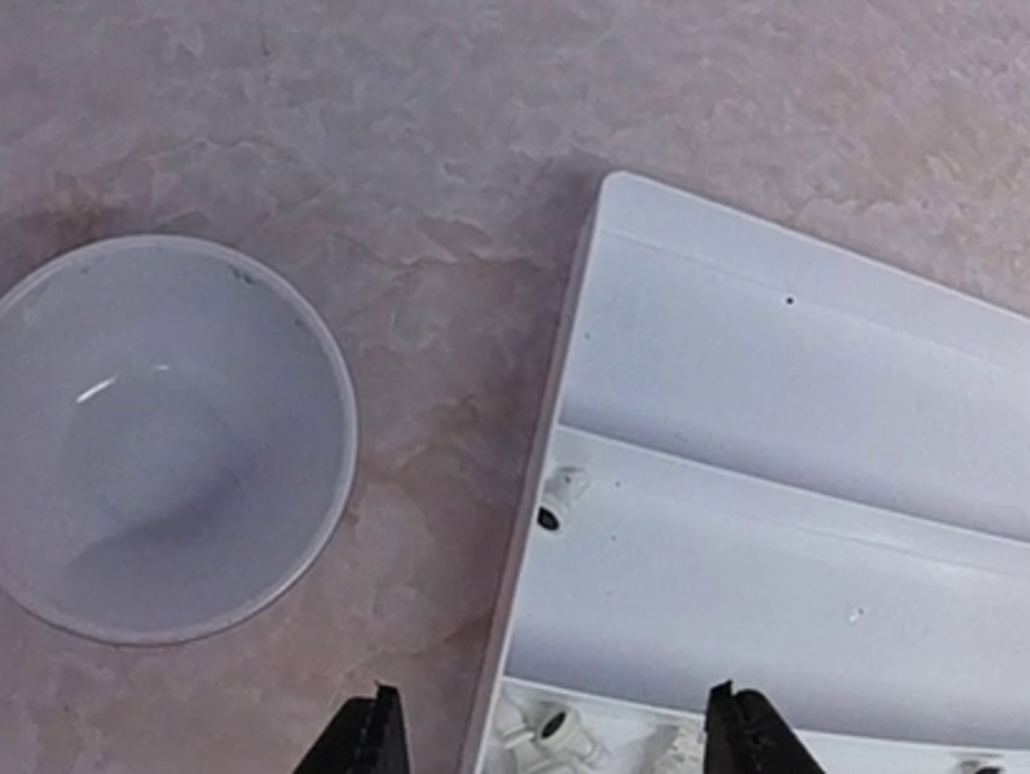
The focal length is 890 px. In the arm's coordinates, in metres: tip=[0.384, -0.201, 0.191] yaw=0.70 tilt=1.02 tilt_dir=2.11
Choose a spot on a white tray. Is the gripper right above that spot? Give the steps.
White tray: pixel (860, 506)
Going straight down, the gripper lands at: (406, 759)
Offset right in the picture: about 0.155 m
Offset up in the picture: about 0.082 m
Picture right, in the arm's axes = (cos(yaw), sin(yaw)) = (cos(0.70), sin(0.70)) = (0.765, 0.644)
Picture up, in the arm's axes = (-sin(yaw), cos(yaw)) = (-0.644, 0.765)
Move = offset right * picture right + offset up * picture up = 0.155 * (0.765, 0.644) + 0.082 * (-0.644, 0.765) = (0.066, 0.163) m
Target = tip + move = (0.384, -0.201) + (0.066, 0.163) = (0.450, -0.038) m
Distance to move = sqrt(0.066^2 + 0.163^2) = 0.176 m
Lined up (within 0.02 m)? 0.176 >= 0.02, so no
